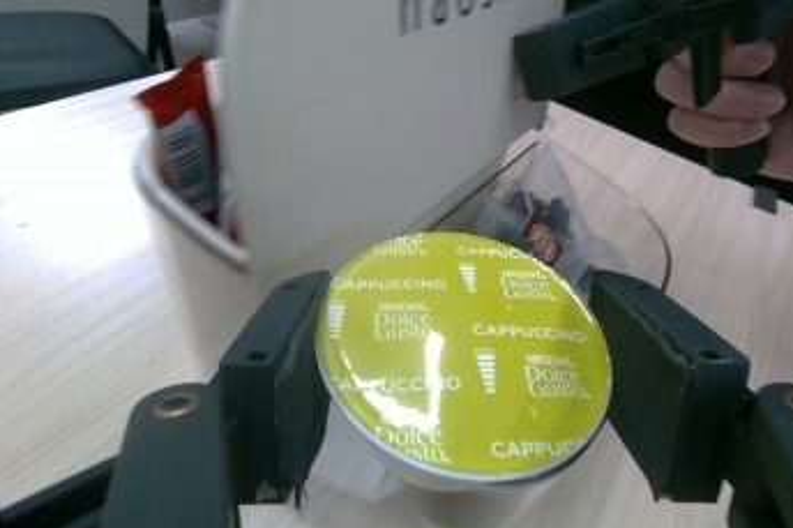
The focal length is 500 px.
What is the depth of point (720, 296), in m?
0.357
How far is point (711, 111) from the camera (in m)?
0.218
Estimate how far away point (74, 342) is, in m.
0.256
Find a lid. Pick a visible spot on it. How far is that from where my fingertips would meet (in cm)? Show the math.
Where the fingertips would meet: pixel (455, 310), depth ≈ 11.4 cm
Lid: pixel (464, 356), depth ≈ 7.7 cm
Forward = object depth − fingertip depth = 7.7 − 11.4 = -3.7 cm
Right of the fingertips ≈ -0.2 cm
Down from the fingertips ≈ 0.5 cm
Straight-line distance = √(forward² + right² + down²) = √((-3.7)² + (-0.2)² + 0.5²) = 3.7 cm
